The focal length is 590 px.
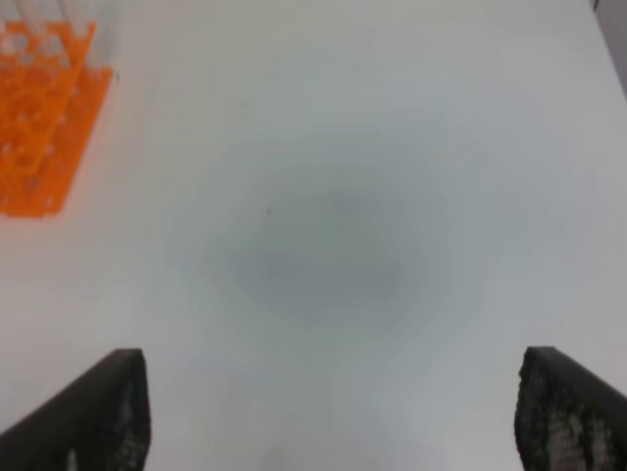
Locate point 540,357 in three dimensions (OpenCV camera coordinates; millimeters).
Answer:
(42, 22, 110)

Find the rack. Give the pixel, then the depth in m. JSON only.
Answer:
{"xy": [39, 109], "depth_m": 0.451}

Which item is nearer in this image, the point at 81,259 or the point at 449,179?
the point at 81,259

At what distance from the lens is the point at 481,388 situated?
369 millimetres

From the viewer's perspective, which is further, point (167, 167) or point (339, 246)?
point (167, 167)

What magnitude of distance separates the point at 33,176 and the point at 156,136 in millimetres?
106

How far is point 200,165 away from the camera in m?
0.486

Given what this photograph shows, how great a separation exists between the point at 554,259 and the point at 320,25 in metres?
0.332

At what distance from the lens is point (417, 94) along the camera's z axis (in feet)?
1.753

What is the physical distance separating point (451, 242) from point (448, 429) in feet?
0.454

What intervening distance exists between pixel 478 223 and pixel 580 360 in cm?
12.0

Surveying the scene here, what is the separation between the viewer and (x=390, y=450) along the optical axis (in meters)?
0.347

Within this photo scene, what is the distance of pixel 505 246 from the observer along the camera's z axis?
1.419 ft

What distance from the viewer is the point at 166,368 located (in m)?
0.379

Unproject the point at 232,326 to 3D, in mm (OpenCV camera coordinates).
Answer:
(-53, 58, 396)

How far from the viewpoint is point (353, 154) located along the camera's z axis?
19.29 inches

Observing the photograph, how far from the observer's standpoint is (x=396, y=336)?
0.390 m

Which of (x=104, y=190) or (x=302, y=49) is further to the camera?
(x=302, y=49)
